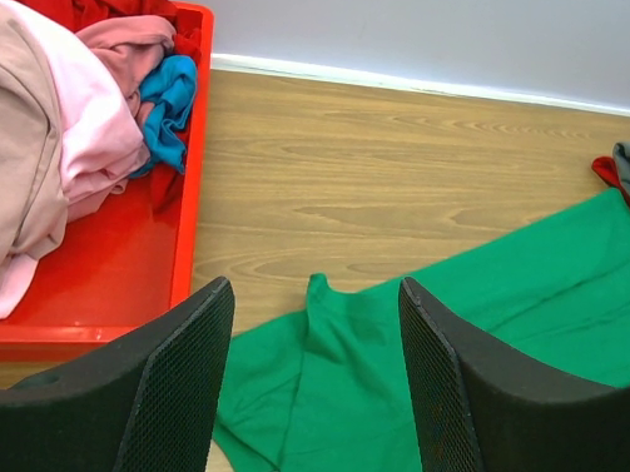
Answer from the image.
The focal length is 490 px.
The depth of pixel (135, 19) is 0.470m.
Between pixel (420, 59) and pixel (69, 85), the distance is 0.490m.
From pixel (373, 35) to pixel (492, 450) it is 0.686m.
In this image, the depth of pixel (373, 35) is roughly 0.673m.
Behind pixel (492, 450), at a greater camera distance, sits pixel (420, 59), by 0.650m.
The depth of pixel (69, 85) is 0.408m.
